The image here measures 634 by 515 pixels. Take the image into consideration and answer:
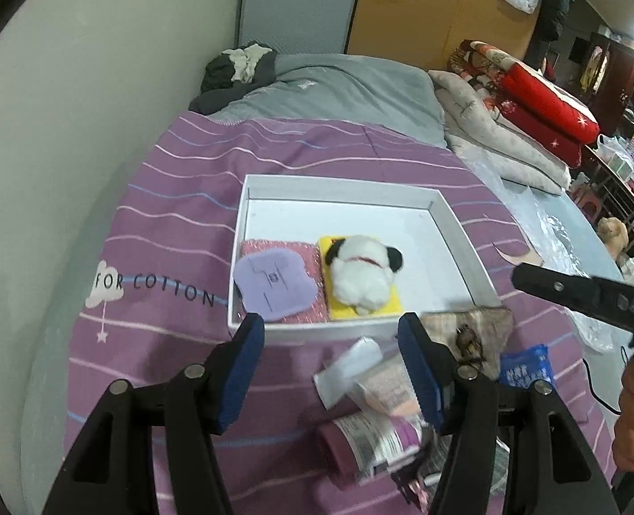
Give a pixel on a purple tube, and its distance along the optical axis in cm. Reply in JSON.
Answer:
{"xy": [368, 442], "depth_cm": 14.6}

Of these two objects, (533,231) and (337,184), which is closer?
(337,184)

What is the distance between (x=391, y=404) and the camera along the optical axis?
0.165m

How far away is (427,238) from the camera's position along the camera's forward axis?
0.337m

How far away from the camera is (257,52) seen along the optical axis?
72.9cm

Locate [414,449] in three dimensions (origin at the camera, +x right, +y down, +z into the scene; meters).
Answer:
(0.066, 0.134, 0.148)

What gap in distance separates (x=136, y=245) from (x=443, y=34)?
3.915 feet

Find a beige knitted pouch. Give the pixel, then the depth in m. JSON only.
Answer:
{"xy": [488, 326], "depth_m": 0.210}

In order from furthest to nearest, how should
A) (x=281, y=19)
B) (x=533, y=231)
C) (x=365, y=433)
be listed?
(x=281, y=19) → (x=533, y=231) → (x=365, y=433)

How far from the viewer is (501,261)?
1.040 ft

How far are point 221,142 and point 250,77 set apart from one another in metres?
0.478

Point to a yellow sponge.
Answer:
(395, 306)

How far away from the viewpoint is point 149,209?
252 millimetres

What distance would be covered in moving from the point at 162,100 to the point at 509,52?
130.7 centimetres

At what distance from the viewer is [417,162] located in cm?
40.4

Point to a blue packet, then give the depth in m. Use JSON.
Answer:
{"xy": [526, 368], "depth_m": 0.205}

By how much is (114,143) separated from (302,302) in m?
0.437

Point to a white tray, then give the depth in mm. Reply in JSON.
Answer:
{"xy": [462, 250], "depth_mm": 306}

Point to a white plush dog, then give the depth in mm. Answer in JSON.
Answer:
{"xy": [361, 274], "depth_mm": 219}

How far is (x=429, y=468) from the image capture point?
14.0 centimetres

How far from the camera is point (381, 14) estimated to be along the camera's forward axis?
0.699 metres

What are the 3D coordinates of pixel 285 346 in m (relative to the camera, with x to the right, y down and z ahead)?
(-0.027, 0.075, 0.224)

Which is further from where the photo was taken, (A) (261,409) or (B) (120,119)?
(B) (120,119)
